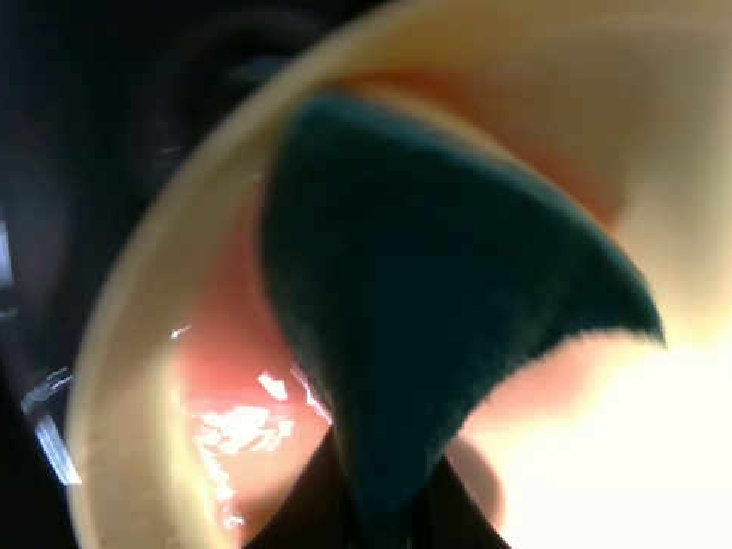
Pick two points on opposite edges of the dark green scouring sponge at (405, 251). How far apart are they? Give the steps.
Actual span ≈ 5.3 cm
Opposite edges: (308, 101), (493, 386)
Span in the image = sqrt((493 - 308)^2 + (386 - 101)^2) = 340 px
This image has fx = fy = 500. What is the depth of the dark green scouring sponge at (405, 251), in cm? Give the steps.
Distance from the camera = focal length * actual span / span in the image = 500 * 5.3 / 340 = 7.8 cm
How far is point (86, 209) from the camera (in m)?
0.082
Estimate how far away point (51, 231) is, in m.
0.083
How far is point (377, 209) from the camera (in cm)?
7.4
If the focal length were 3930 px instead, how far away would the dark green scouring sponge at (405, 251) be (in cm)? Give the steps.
Distance from the camera = focal length * actual span / span in the image = 3930 * 5.3 / 340 = 61.3 cm
